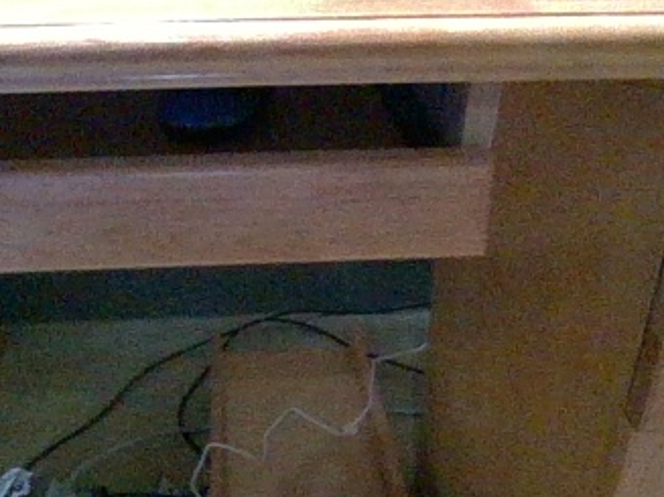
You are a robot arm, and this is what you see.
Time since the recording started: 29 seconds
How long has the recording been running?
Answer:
It has been running for 29 seconds.
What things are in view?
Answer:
A wooden desk with a pulled-out drawer or tray, a dark blue object, black and white cables, and a wooden piece on the floor.
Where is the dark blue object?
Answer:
In the open drawer or tray
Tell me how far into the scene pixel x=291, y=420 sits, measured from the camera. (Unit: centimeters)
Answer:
Approx. 129 centimeters
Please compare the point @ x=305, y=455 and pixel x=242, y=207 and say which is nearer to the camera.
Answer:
Pixel x=242, y=207
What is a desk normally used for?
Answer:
It is normally used as a surface for working, writing or using a computer.
